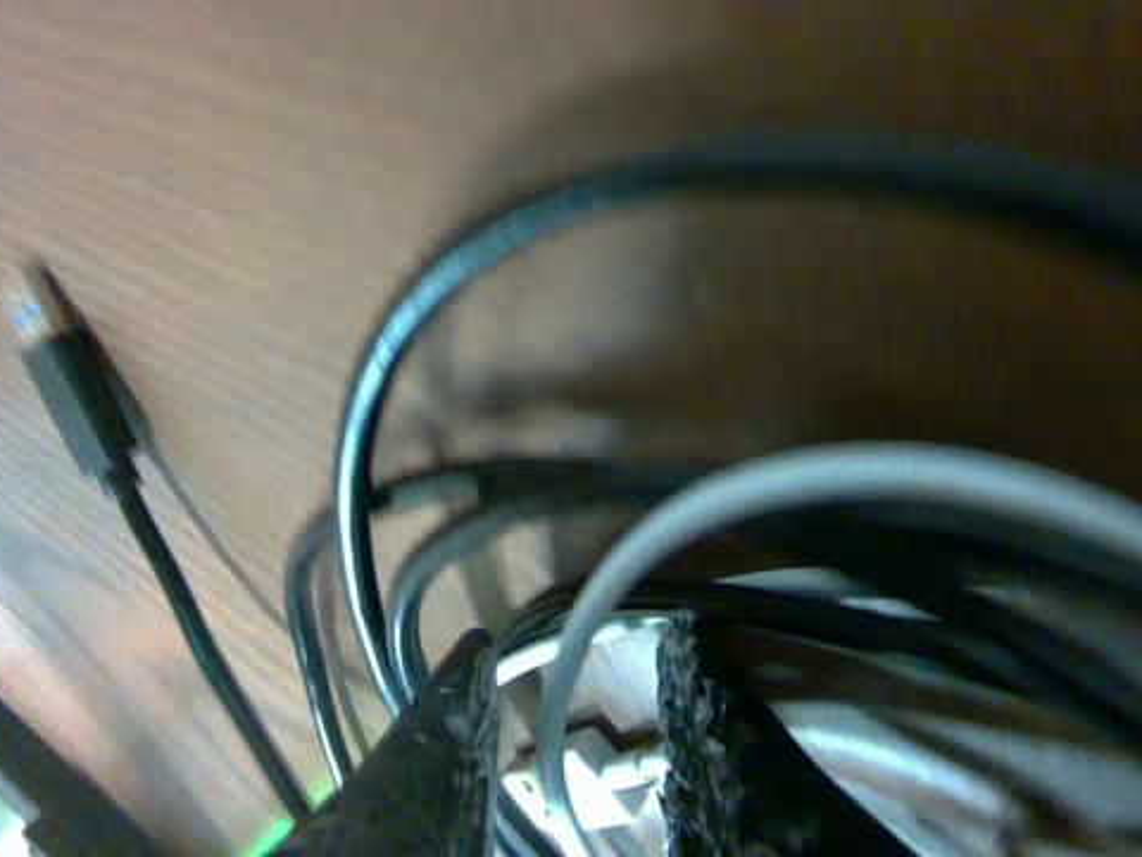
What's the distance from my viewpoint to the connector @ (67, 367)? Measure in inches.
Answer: ~5.8 inches.
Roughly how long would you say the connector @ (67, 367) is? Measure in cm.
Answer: ~4.6 centimeters.
